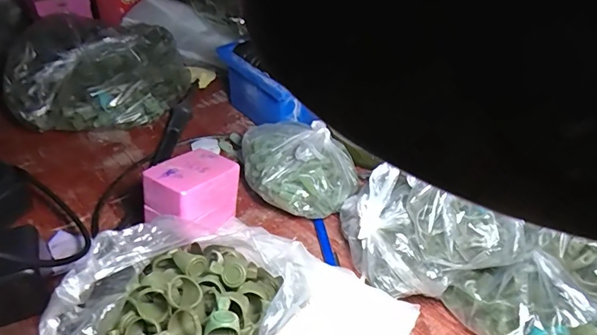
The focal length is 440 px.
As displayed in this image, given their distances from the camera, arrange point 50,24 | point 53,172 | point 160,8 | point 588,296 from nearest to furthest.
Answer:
point 588,296, point 53,172, point 50,24, point 160,8

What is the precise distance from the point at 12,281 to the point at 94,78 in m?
0.24

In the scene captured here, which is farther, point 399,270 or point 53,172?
point 53,172

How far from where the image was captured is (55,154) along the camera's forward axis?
0.48 meters

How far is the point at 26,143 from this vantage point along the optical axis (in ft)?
1.57

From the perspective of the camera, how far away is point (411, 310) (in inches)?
13.18

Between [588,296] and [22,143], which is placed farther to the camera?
[22,143]

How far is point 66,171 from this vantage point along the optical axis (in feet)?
1.51

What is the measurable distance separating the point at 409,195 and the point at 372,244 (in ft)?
0.17

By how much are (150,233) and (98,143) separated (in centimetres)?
26.2

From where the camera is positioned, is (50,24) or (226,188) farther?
(50,24)

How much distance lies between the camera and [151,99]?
1.672ft

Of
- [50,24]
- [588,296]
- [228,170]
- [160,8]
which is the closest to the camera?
[588,296]

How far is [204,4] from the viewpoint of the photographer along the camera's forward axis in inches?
25.56

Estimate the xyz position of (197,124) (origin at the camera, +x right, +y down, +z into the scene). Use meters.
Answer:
(-0.119, -0.051, 0.525)

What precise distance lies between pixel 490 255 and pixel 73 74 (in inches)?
17.65

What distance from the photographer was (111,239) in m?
0.27

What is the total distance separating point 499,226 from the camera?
314 millimetres

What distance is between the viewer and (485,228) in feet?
1.02

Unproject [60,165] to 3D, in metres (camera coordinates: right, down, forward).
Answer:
(-0.250, -0.002, 0.467)

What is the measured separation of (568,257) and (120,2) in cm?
62.7

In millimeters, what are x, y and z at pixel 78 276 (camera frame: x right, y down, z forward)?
(-128, 64, 258)

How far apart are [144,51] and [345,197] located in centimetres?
29.7
